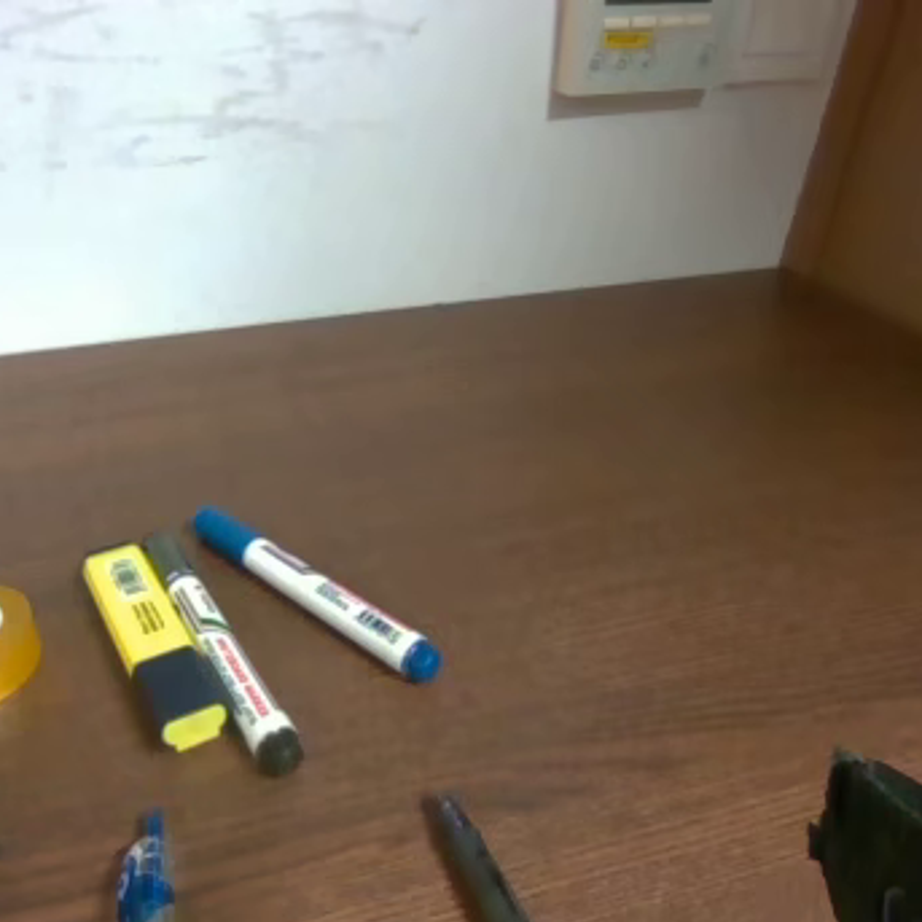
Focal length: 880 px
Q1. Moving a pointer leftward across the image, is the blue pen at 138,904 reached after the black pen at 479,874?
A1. yes

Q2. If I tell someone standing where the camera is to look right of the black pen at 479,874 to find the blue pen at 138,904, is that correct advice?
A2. no

